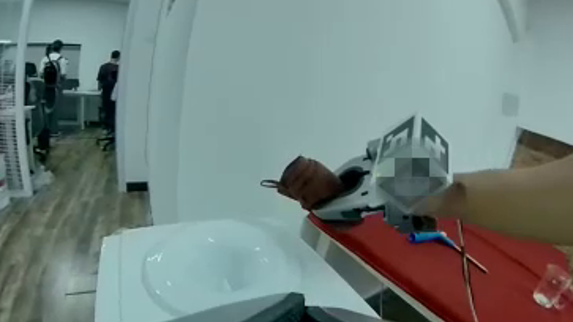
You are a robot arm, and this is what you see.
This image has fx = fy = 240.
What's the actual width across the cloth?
Approximately 0.077 m.

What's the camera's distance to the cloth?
The cloth sits about 0.331 m away.

